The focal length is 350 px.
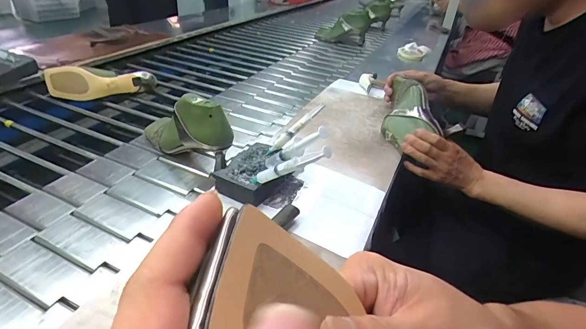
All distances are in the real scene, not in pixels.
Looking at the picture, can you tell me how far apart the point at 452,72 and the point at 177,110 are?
1.997 m

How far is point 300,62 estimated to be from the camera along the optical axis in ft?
4.473

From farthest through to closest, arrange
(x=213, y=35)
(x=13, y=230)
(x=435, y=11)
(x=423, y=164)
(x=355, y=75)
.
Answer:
(x=435, y=11)
(x=213, y=35)
(x=355, y=75)
(x=423, y=164)
(x=13, y=230)

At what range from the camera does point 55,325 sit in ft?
1.339

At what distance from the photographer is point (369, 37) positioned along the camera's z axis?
172.8cm

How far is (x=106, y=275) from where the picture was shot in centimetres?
47.2

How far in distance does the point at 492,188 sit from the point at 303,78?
730 mm

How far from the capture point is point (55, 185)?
0.623m

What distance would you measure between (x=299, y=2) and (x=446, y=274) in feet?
7.503

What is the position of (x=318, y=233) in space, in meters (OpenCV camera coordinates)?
(0.036, 0.100, 0.504)

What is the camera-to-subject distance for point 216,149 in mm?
649

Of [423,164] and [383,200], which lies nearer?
[383,200]

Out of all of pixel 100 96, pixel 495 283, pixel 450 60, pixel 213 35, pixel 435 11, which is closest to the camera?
pixel 495 283

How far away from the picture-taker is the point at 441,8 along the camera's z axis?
244.6 centimetres

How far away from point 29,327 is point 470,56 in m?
2.213

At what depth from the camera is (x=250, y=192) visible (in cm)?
51.3

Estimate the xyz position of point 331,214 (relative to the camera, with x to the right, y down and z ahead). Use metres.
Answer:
(0.059, 0.076, 0.529)

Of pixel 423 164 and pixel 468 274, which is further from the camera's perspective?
pixel 468 274

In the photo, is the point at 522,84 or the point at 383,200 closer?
the point at 383,200

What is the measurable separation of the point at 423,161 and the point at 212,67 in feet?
2.715

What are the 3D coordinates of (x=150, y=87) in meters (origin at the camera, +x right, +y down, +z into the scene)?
(-0.391, -0.211, 0.963)

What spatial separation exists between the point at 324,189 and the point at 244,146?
27.5cm

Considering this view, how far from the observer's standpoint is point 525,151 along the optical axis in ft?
2.182
